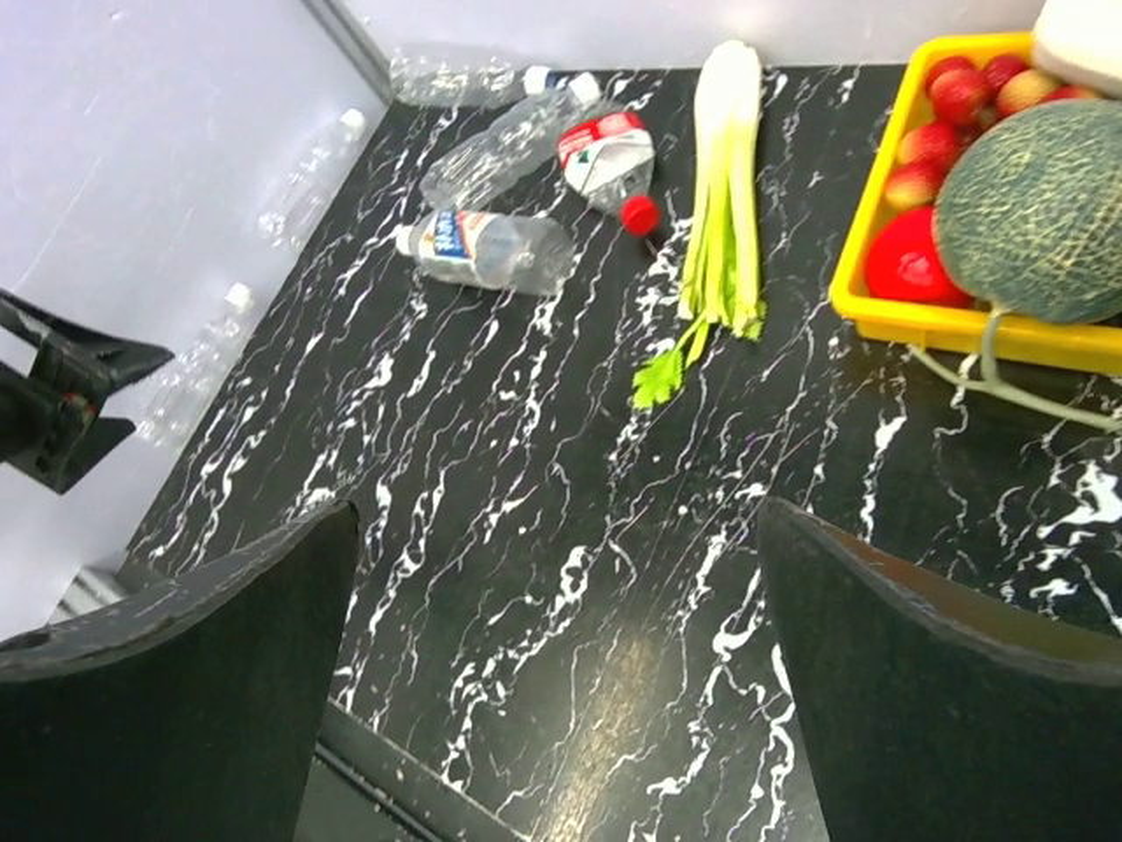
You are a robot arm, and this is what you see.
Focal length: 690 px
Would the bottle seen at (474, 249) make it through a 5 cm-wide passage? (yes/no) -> no
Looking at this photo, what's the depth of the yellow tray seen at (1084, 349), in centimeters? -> 41.2 cm
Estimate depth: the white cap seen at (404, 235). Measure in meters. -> 0.718 m
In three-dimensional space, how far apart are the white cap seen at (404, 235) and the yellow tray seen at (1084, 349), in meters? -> 0.594 m
